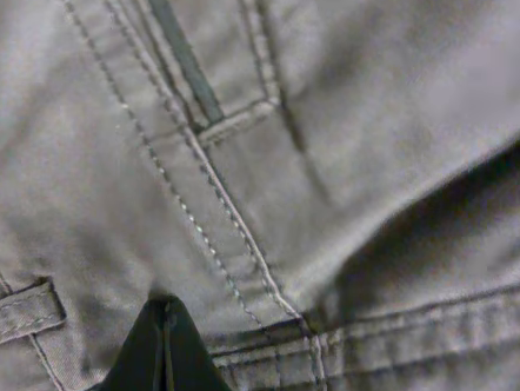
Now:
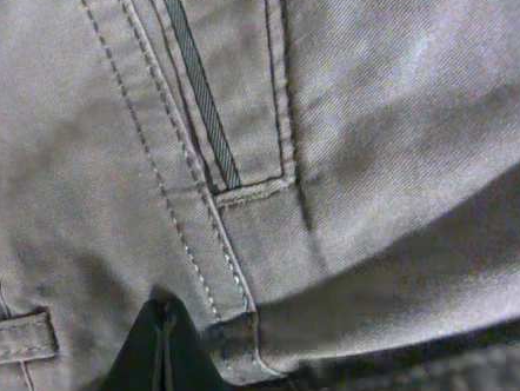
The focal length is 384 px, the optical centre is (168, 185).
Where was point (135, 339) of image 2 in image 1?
on the gripper
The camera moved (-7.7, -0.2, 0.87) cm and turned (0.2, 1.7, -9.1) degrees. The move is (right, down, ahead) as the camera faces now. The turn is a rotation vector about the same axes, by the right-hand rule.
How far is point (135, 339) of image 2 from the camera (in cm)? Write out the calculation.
Match in image 1: it moves with the camera, so can't triangulate
Depth ≈ 7.2 cm
